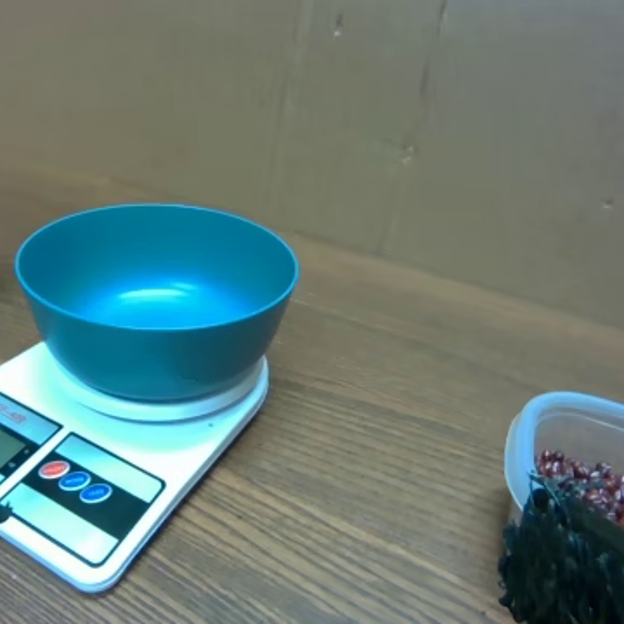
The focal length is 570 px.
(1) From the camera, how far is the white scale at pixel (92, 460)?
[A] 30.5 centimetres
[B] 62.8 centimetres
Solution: [A] 30.5 centimetres
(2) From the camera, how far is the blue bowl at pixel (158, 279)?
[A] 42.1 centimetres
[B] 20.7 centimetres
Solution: [A] 42.1 centimetres
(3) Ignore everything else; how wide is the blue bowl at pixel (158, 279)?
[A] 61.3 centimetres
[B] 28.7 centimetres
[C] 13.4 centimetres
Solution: [C] 13.4 centimetres
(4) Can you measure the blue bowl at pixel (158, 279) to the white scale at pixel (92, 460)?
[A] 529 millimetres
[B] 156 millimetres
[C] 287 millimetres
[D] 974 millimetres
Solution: [B] 156 millimetres
